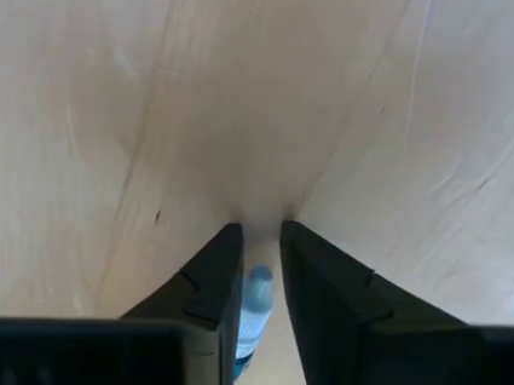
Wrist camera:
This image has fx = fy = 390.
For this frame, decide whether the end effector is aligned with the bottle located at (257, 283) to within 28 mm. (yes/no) Yes
